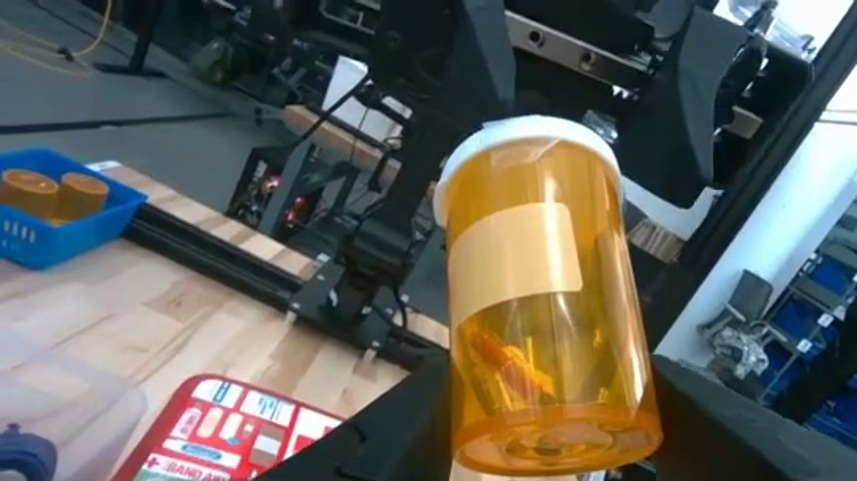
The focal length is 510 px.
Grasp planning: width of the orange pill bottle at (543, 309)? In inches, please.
1.5 inches

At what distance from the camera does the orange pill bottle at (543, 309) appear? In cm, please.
9.2 centimetres

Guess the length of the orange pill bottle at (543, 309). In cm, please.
7.6 centimetres

